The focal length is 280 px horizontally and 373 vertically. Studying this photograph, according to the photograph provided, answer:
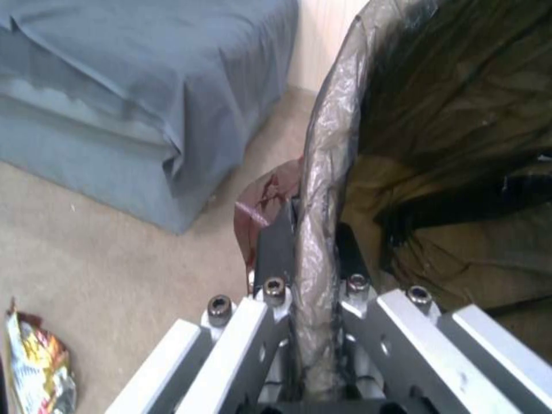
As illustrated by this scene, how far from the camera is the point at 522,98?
6.33 inches

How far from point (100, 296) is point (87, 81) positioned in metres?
0.286

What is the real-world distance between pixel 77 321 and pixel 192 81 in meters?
0.368

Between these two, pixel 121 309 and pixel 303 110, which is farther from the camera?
pixel 303 110

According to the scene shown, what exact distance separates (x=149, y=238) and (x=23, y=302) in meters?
0.223

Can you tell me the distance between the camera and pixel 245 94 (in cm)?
64.7

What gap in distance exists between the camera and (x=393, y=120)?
0.172 m

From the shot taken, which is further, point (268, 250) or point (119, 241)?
point (119, 241)

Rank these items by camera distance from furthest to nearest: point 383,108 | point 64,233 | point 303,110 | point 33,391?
point 303,110, point 64,233, point 33,391, point 383,108

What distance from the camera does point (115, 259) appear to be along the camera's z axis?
57.3 cm

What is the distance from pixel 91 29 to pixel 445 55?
0.569 metres

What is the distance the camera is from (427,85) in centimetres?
15.6

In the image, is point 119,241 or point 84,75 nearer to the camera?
point 84,75

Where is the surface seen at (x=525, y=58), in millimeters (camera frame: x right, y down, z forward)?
(134, -61, 149)

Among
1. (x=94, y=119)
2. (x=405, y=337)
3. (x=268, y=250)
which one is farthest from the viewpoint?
(x=94, y=119)

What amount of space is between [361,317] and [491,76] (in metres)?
0.138

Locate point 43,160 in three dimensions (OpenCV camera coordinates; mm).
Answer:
(-539, -88, 650)

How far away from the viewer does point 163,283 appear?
55.6cm

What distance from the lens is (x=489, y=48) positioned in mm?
144

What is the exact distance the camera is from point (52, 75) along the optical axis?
0.485 m

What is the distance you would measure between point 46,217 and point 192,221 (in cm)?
31.5

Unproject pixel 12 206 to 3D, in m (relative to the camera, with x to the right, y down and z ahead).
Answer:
(-0.589, -0.008, 0.629)

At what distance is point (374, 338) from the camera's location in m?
0.089
